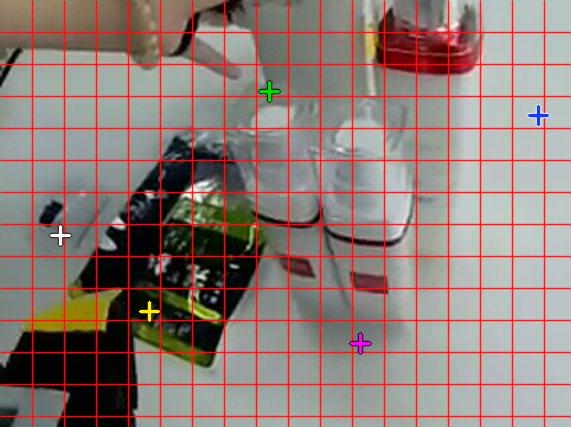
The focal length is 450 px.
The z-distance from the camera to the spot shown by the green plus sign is 15.3 cm.
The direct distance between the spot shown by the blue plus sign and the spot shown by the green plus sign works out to 22.3 cm.
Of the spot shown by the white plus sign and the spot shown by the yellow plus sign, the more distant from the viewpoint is the spot shown by the white plus sign.
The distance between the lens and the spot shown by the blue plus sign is 27.6 cm.
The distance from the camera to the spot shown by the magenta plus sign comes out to 21.4 cm.
